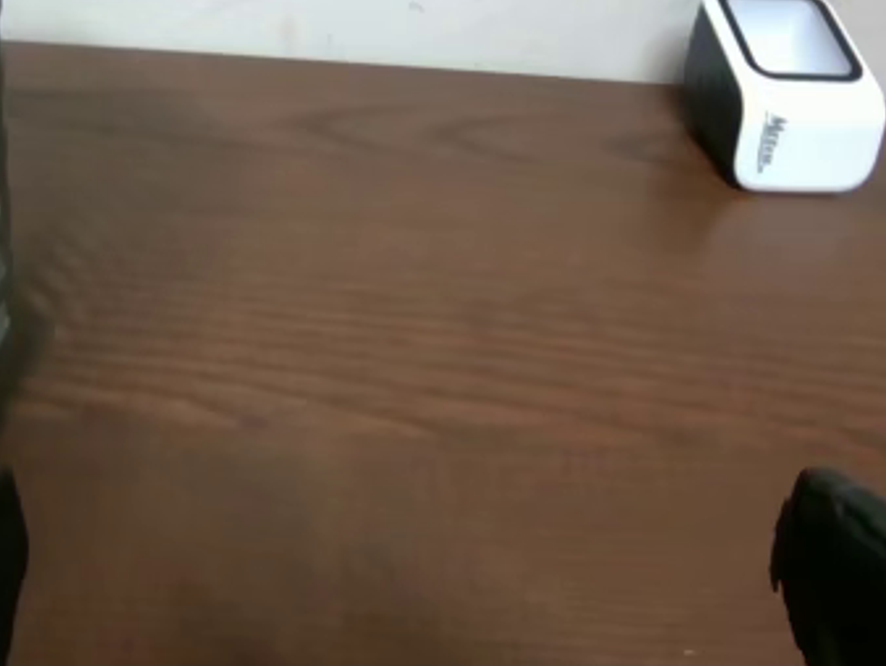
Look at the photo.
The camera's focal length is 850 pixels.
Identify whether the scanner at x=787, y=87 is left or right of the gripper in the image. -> Right.
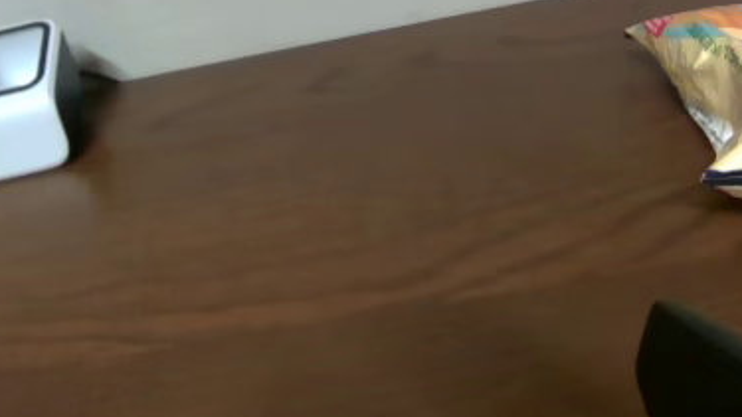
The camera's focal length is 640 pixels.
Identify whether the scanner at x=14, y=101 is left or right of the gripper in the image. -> Left.
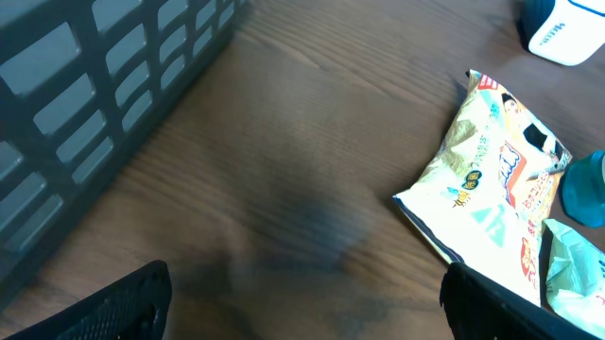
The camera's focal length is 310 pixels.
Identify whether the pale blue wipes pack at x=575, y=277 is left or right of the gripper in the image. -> Right.
